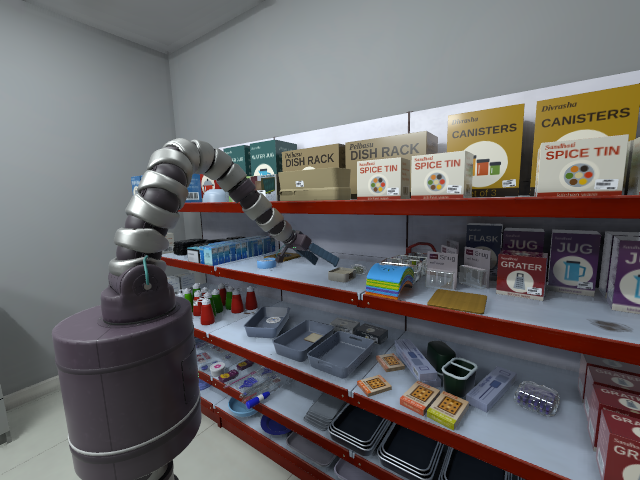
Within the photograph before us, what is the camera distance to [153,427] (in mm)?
674

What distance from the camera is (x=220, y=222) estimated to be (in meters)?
2.408

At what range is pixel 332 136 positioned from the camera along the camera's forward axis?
1.706 metres

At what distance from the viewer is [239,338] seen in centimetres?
157.0

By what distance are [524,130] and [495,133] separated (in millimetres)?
259

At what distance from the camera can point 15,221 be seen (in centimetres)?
191.5

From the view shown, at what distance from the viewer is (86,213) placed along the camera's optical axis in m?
2.219

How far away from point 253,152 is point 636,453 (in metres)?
1.856

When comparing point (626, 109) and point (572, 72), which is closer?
point (626, 109)

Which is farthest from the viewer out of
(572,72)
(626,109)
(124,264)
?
(572,72)

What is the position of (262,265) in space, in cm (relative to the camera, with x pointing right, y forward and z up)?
(-30.5, 157.5, -13.5)

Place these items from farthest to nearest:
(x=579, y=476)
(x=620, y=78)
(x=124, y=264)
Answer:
1. (x=620, y=78)
2. (x=579, y=476)
3. (x=124, y=264)

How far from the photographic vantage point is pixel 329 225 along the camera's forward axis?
180.1 cm

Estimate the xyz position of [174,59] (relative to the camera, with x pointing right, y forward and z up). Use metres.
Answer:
(-1.270, 2.590, 1.575)

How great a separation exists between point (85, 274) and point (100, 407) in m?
2.076

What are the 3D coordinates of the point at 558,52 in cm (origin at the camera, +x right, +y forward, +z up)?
(93.4, 116.2, 73.4)

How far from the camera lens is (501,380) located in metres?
1.115

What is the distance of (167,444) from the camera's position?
700 mm

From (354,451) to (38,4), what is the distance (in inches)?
124.07

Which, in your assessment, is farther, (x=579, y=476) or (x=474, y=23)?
(x=474, y=23)

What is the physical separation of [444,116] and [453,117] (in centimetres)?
27.2

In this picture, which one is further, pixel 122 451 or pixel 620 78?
pixel 620 78

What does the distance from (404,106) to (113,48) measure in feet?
7.585
